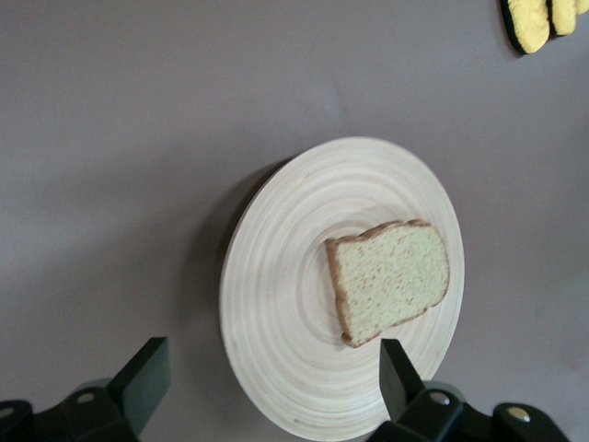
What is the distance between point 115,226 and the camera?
28.1cm

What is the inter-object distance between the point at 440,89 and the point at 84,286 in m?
0.453

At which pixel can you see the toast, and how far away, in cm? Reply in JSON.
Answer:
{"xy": [390, 279], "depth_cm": 38.1}

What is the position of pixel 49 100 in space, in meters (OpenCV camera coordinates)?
(-0.179, -0.090, 0.255)

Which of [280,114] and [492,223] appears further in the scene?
[492,223]

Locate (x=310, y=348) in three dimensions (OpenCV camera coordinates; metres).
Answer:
(0.013, 0.123, 0.356)

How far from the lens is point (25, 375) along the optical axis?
256 millimetres

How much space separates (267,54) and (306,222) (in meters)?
0.163

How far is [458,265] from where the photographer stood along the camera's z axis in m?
0.423

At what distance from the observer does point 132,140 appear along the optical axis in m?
0.283

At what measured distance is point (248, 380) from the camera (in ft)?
0.978

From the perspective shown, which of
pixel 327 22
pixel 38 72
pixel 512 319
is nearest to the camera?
pixel 38 72

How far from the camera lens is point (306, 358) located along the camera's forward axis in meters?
0.351

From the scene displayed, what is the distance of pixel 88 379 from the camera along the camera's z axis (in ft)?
0.908

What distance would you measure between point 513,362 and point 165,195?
0.592 metres

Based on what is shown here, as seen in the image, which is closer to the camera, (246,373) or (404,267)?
(246,373)

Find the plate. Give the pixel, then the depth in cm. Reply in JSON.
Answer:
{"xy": [285, 304], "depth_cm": 33.9}

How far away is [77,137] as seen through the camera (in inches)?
10.42

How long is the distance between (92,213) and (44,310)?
0.079m
